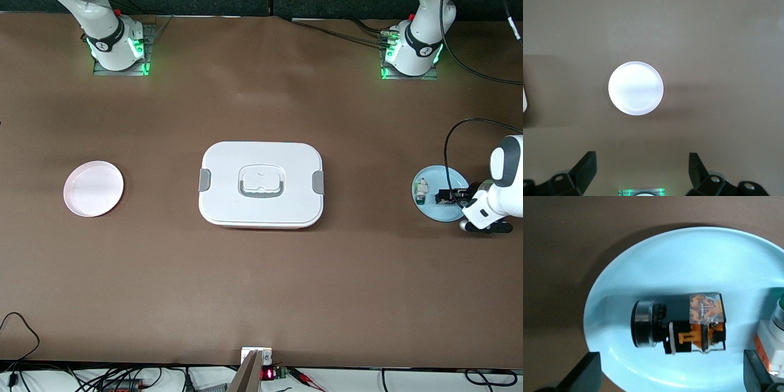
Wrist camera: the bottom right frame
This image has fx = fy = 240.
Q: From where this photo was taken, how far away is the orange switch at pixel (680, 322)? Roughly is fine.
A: 6 in
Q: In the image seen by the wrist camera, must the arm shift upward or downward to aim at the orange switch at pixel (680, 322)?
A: Up
